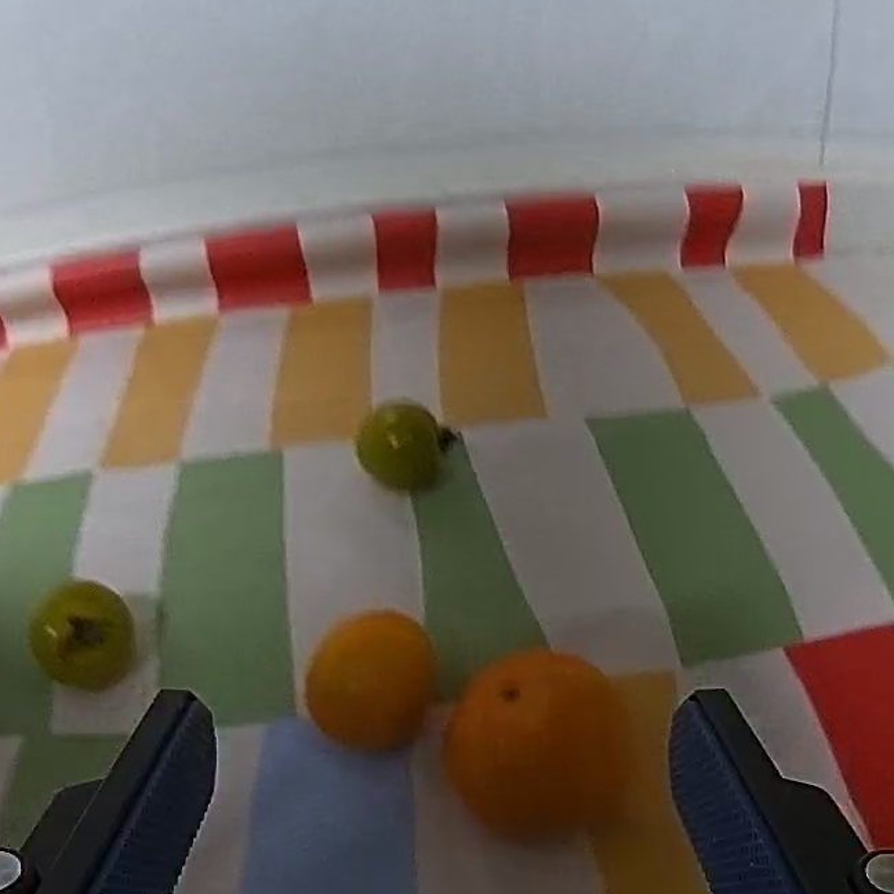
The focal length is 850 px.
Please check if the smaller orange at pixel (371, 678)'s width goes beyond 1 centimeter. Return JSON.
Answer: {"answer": true}
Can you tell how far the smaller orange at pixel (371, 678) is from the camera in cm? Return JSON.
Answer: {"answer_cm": 19.2}
